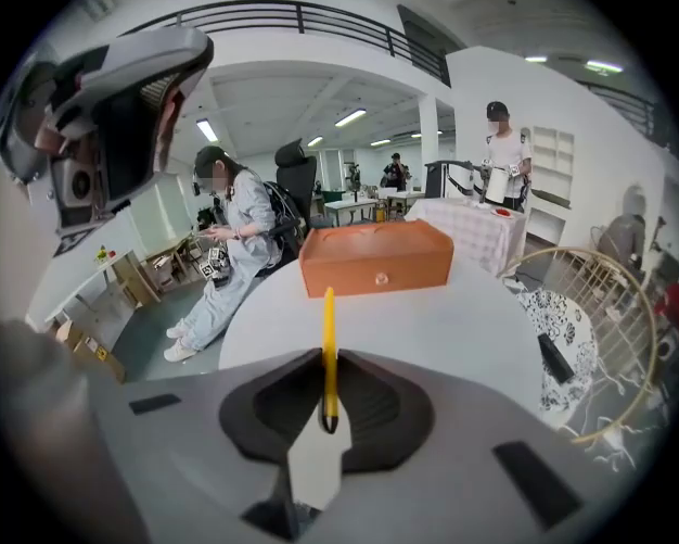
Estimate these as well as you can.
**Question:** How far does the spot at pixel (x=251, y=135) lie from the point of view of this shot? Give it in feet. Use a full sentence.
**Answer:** The spot at pixel (x=251, y=135) sits 10 feet from the camera.

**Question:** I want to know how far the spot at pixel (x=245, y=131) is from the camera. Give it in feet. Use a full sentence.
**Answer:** Looking through the camera, the spot at pixel (x=245, y=131) is about 9 feet away.

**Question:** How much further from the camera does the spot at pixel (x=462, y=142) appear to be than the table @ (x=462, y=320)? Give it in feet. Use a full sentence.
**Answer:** Compared with the table @ (x=462, y=320), the spot at pixel (x=462, y=142) is farther from the lens by 7 feet.

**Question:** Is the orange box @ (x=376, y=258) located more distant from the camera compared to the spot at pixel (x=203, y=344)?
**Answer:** No.

